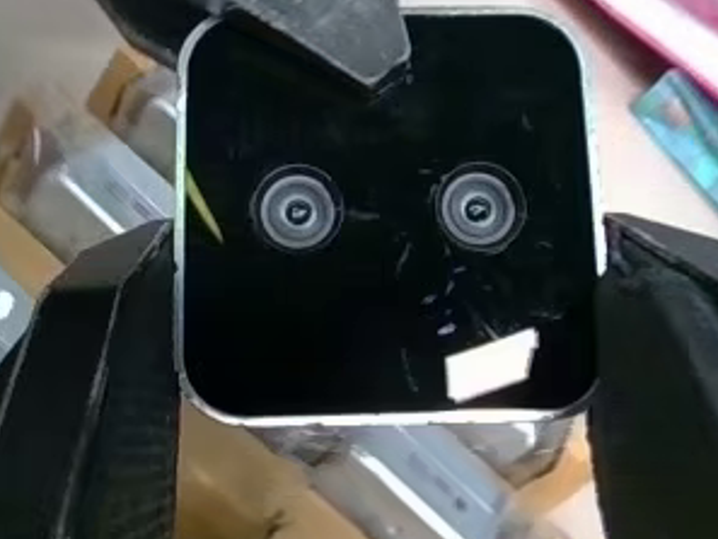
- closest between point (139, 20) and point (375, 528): Point (139, 20).
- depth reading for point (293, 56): 94 mm.
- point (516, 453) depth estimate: 243 mm.
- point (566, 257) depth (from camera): 98 mm.
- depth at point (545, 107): 99 mm.
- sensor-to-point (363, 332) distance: 97 mm.
